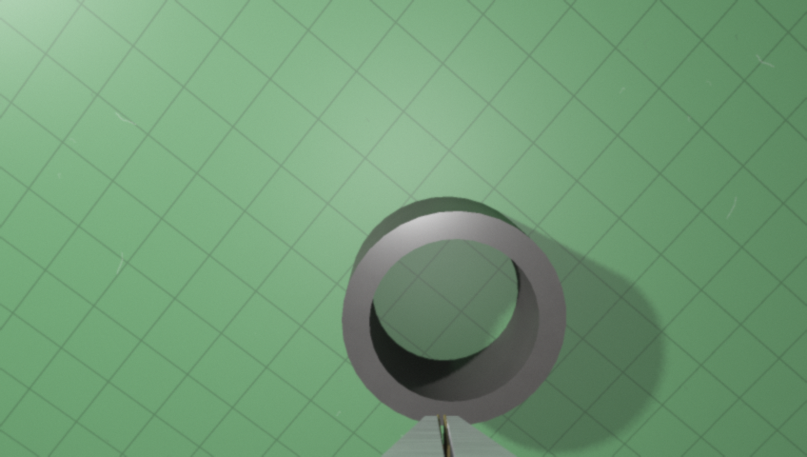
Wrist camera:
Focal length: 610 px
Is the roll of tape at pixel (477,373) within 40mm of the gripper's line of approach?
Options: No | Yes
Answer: No
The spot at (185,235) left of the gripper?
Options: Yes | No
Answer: Yes
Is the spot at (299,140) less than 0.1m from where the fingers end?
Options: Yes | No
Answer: No
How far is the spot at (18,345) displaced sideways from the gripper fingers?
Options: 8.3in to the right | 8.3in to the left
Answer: 8.3in to the left
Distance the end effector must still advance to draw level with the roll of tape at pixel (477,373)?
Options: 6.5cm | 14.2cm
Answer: 14.2cm
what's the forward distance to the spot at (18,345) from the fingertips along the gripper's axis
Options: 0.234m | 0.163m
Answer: 0.163m
